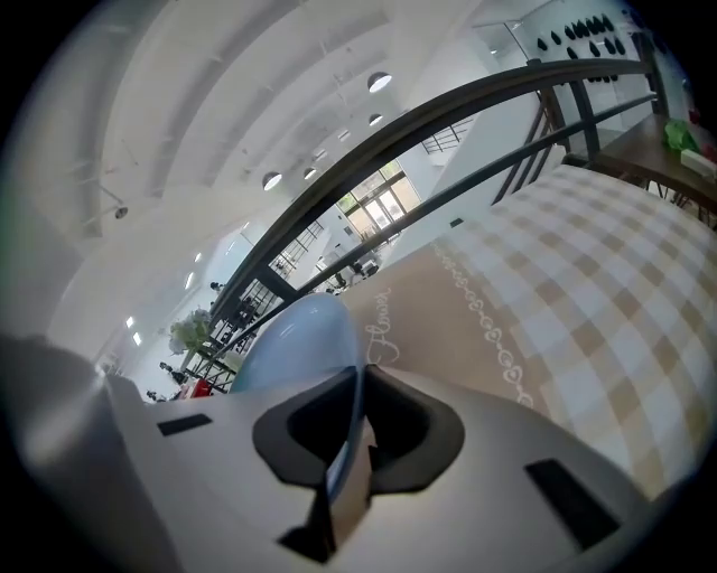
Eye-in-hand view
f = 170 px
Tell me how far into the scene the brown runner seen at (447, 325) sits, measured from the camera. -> 9 inches
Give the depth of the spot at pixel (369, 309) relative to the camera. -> 14 inches
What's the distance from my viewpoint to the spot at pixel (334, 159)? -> 208 inches
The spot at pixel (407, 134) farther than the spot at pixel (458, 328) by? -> 4 inches
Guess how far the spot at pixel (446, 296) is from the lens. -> 10 inches
